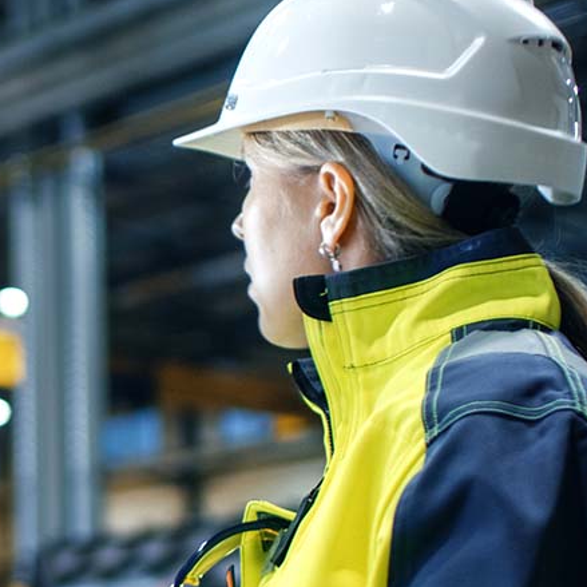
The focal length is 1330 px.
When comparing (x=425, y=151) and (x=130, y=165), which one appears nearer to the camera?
(x=425, y=151)

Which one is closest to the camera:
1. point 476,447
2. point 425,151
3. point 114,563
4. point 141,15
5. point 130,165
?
point 476,447

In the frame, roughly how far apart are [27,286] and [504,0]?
5531mm

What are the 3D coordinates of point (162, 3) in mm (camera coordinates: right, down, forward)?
(-597, -1321, 6082)

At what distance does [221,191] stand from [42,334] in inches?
169

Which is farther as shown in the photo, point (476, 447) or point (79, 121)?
point (79, 121)

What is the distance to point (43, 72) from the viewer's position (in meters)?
6.59

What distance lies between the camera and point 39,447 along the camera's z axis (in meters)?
6.45

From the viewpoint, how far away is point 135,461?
12.2 m

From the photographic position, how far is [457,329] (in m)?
1.25

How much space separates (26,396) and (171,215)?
535 centimetres

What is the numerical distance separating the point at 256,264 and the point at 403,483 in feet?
1.33

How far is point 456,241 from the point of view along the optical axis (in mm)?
1351

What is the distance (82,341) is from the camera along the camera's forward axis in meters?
6.58

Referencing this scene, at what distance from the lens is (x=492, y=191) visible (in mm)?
1415

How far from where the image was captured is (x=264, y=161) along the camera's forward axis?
4.77 ft

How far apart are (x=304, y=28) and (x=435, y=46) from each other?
167 mm

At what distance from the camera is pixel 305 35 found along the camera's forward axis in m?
1.47

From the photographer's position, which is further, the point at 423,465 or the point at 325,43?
the point at 325,43

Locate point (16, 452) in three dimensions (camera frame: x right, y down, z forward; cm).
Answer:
(-140, 81, 669)

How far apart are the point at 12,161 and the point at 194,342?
932 centimetres

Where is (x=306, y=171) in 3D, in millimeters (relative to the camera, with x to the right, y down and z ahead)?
(14, -128, 1407)

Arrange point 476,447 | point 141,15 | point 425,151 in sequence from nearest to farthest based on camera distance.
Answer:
point 476,447
point 425,151
point 141,15
